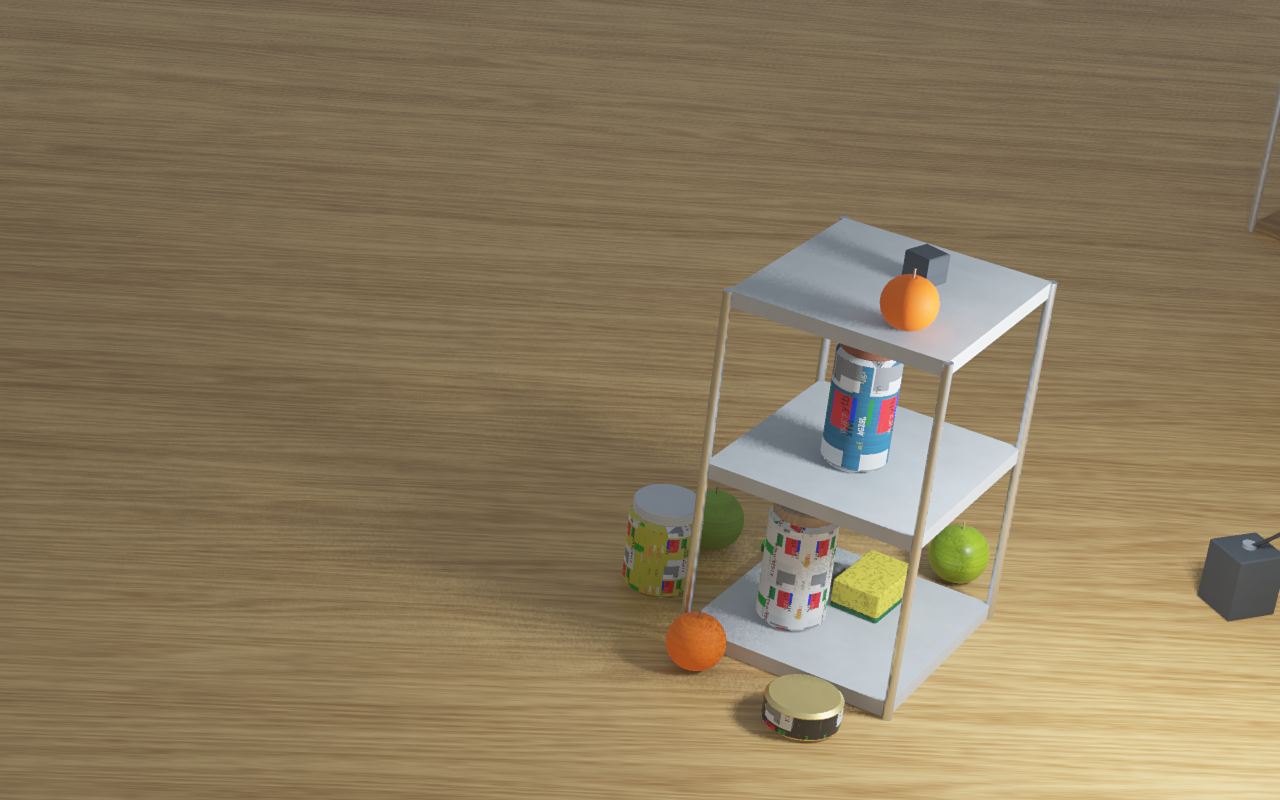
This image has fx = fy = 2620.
the jar at <860, 410> distance to camera: 2.78 meters
the point at <1111, 716> distance to camera: 2.85 meters
the sponge at <870, 587> distance to camera: 2.94 meters
the block at <927, 263> distance to camera: 2.76 meters
the can at <802, 707> distance to camera: 2.73 meters
